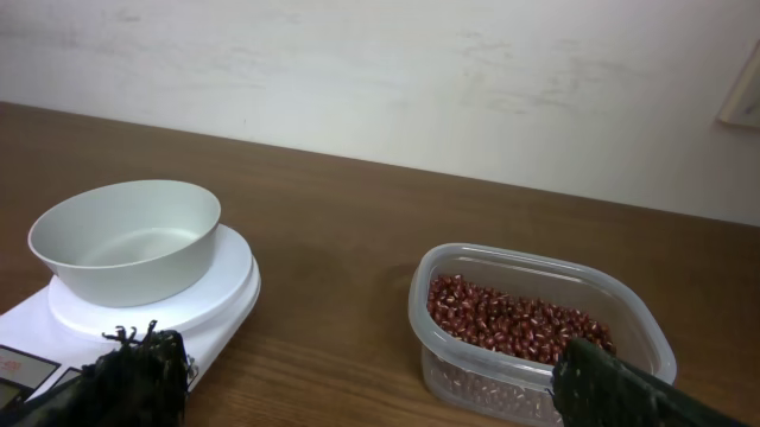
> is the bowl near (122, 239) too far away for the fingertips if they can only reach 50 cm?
no
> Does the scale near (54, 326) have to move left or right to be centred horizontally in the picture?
right
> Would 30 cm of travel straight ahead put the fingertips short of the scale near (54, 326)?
no
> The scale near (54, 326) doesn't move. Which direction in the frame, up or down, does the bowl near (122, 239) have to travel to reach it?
down
